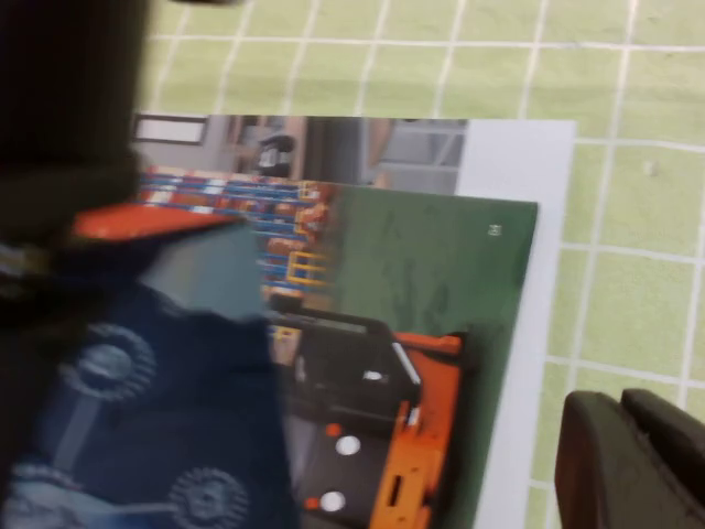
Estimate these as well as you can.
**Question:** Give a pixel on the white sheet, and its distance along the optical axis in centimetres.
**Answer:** (518,144), 31.5 cm

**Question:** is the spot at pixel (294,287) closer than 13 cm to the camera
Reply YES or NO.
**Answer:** NO

